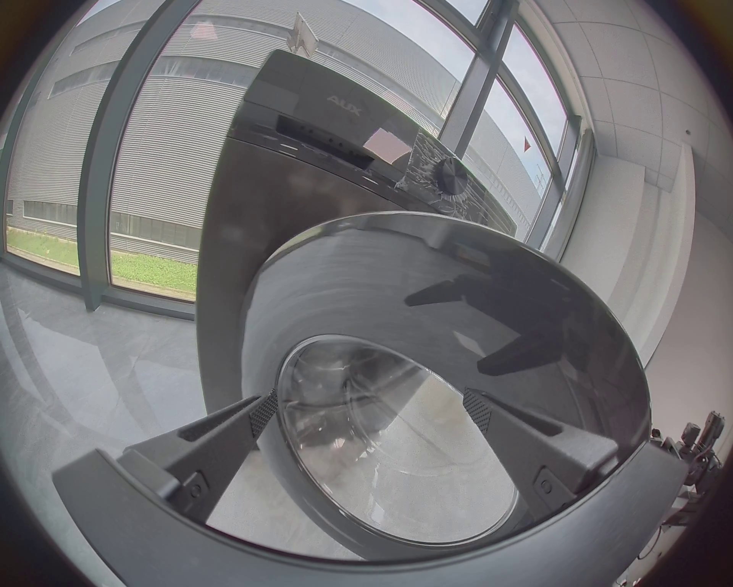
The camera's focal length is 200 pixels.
The surface at (283,189) is at a depth of 0.199 meters.
The depth of the surface at (359,151) is 0.202 meters.
Along the camera's viewing axis, the surface at (411,132) is 0.218 meters out.
